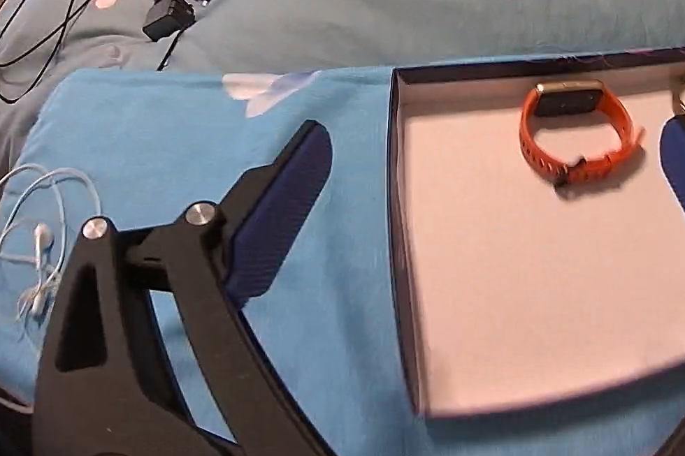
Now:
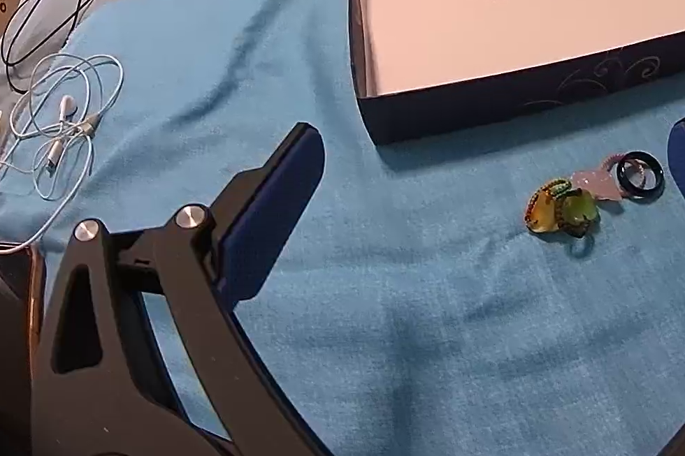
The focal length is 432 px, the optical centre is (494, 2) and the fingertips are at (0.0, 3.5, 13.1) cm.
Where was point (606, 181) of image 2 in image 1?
out of view
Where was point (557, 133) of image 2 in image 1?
[620, 407]
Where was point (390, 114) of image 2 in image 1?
[451, 420]
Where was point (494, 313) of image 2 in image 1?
out of view
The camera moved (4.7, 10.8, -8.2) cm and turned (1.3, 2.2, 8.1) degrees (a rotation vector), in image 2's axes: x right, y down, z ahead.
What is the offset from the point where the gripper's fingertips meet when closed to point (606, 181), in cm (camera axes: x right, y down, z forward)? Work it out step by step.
Same point in image 1: out of view, so can't triangulate
Depth by eye: about 16.4 cm
Right of the camera: about 4.6 cm
Down from the camera: about 7.5 cm
From the fingertips = (right, down, depth) - fingertips = (4.6, 7.5, 16.4) - (0.0, 3.5, 13.1) = (4.6, 4.0, 3.3) cm
Between the fingers? no
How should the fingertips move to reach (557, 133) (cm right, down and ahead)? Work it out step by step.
Same point in image 1: (620, 407)
Lens distortion: too large to triangulate
Depth by eye: about 19.7 cm
Right of the camera: about 3.0 cm
Down from the camera: about 6.2 cm
From the fingertips = (right, down, depth) - fingertips = (3.0, 6.2, 19.7) - (0.0, 3.5, 13.1) = (3.0, 2.7, 6.6) cm
Between the fingers? no
